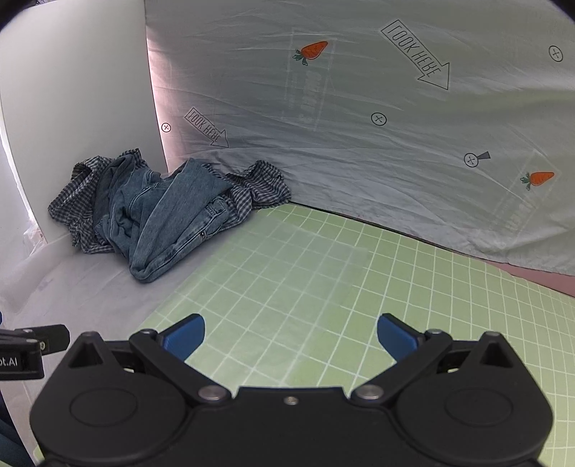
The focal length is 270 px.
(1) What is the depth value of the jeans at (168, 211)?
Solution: around 452 millimeters
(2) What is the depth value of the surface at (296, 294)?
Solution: around 396 millimeters
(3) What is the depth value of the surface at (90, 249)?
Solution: around 452 millimeters
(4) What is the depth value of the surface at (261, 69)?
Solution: around 452 millimeters
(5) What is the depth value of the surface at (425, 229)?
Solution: around 493 millimeters
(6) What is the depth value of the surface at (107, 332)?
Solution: around 319 millimeters
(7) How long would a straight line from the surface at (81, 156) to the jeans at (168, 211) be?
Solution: around 262 millimeters
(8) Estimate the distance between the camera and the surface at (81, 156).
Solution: around 414 millimeters
